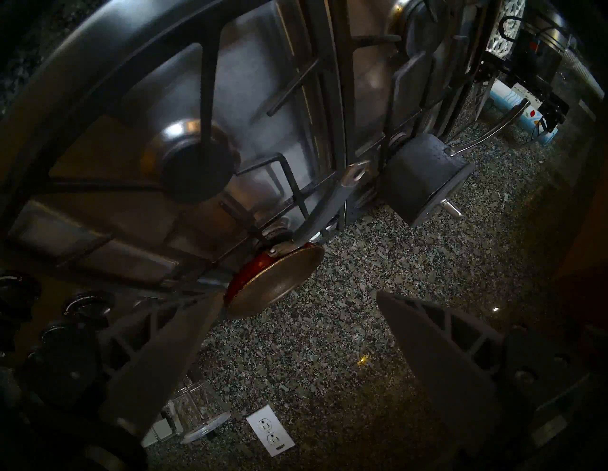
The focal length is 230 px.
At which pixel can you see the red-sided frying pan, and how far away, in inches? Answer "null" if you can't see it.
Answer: (276, 282), 17.6 inches
